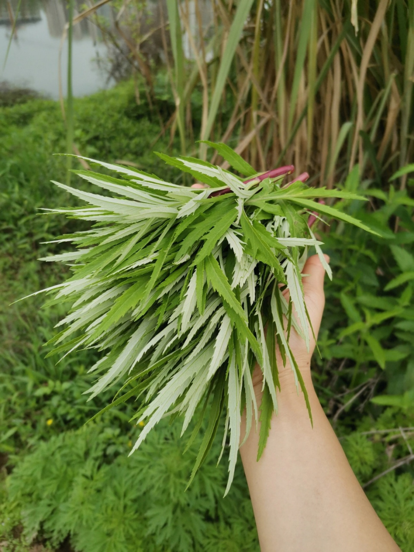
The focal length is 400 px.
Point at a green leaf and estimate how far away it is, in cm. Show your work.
Position in the image: (211, 424)
Endpoints: (186, 488), (224, 372)
Apparent size = √((224 − 186)² + (488 − 372)²) = 122 px
Real size ≈ 9.9 cm
Depth = focal length × real size / apparent size = 400 × 9.9 / 122 = 32.5 cm
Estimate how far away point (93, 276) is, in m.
0.317
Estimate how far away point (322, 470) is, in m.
0.352
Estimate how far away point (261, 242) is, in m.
0.291
